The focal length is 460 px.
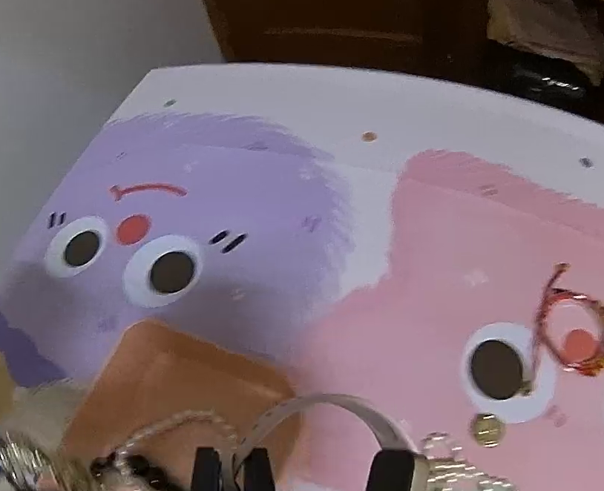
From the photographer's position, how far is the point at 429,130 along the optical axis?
41.1cm

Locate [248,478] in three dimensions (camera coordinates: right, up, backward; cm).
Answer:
(-1.2, -5.5, -9.8)

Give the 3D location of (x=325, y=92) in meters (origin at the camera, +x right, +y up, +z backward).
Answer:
(0.028, 0.163, -0.463)

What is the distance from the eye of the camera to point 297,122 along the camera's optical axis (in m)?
0.437

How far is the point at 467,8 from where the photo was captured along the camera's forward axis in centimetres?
121.6

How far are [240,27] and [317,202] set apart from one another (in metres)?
1.410

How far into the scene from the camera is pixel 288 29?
4.891 ft

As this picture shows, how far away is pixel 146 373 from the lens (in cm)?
28.8

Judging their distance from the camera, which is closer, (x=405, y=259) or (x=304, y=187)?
(x=405, y=259)

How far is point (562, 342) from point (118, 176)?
41.6 centimetres

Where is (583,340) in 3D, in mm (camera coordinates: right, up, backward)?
(203, -54, -274)

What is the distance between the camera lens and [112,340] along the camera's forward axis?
31.4cm

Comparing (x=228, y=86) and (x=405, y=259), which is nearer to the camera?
(x=405, y=259)

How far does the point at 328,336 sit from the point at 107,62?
42.91 inches

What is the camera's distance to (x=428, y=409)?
0.850ft

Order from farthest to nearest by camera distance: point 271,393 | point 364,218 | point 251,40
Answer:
point 251,40 > point 364,218 > point 271,393

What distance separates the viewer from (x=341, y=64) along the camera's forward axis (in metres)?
1.569

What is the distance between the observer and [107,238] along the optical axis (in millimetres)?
378

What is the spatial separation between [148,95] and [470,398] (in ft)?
1.558

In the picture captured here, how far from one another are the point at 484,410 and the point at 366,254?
13.9cm

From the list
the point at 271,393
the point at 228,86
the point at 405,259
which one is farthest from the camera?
the point at 228,86

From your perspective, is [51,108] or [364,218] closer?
[364,218]

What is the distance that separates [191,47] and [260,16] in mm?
267
